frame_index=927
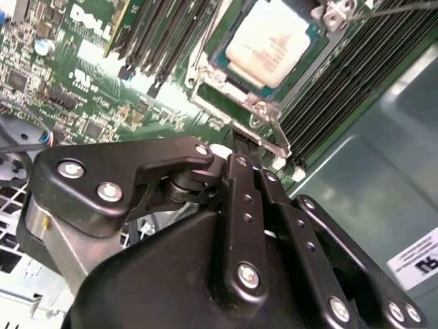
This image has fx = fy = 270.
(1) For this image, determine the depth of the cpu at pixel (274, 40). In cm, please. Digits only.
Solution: 16.8
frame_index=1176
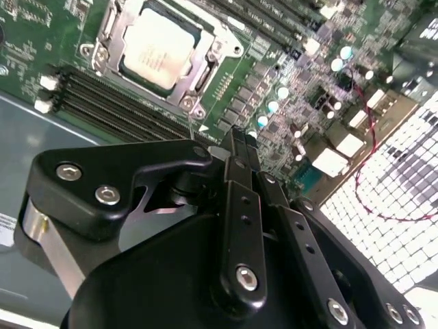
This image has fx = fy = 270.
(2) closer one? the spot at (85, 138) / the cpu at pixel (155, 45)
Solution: cpu at pixel (155, 45)
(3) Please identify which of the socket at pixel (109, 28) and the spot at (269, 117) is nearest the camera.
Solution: socket at pixel (109, 28)
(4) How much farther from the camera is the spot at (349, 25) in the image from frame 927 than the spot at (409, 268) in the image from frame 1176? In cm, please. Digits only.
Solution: 3.6
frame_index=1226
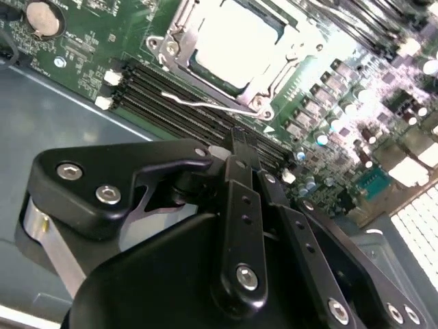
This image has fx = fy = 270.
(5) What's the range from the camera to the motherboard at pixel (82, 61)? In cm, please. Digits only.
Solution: 18.9
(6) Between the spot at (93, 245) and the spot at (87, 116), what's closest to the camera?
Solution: spot at (93, 245)
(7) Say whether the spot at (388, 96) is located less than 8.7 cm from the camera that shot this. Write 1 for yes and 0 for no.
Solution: 0
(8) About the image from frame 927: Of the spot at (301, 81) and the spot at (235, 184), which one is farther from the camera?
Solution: spot at (301, 81)
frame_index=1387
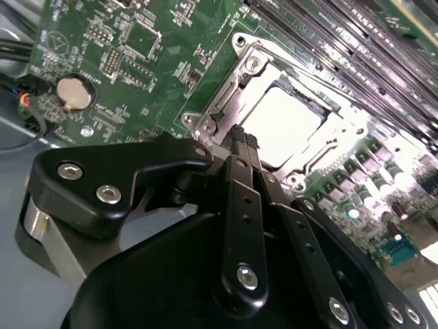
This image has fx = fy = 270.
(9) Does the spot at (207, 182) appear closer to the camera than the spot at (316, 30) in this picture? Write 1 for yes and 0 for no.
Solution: 1
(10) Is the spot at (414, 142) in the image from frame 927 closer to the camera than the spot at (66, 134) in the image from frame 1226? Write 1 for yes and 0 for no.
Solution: 1
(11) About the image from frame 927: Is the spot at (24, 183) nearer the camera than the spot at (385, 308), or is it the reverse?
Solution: spot at (385, 308)
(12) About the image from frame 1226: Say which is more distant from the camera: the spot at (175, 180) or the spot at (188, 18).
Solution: spot at (188, 18)
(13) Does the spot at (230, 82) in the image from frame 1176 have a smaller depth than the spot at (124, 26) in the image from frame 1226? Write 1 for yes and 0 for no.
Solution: 0
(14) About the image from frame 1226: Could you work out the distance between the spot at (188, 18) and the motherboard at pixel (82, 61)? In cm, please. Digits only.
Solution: 8.3
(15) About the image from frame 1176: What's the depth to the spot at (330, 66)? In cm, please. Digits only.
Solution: 19.7
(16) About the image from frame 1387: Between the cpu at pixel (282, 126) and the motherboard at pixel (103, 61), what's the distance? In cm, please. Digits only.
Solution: 11.1
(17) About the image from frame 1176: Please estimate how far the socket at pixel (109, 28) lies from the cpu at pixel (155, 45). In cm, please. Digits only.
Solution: 3.3
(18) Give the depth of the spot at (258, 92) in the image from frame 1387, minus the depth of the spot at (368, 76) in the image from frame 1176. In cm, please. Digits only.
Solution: -3.4
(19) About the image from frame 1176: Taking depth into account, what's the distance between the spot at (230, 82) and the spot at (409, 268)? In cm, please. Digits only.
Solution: 15.9
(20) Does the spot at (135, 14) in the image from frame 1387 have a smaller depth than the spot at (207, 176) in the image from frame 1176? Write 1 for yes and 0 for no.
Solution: 0
